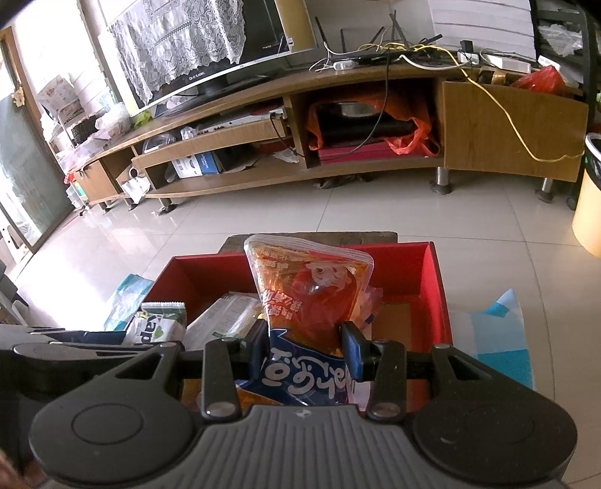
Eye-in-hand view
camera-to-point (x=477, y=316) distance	9.1in
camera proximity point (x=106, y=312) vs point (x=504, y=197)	point (x=106, y=312)
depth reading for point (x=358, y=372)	3.7in
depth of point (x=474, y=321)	8.9in
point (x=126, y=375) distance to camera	2.6in
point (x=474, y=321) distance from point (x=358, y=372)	7.8in
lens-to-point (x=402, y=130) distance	26.3in
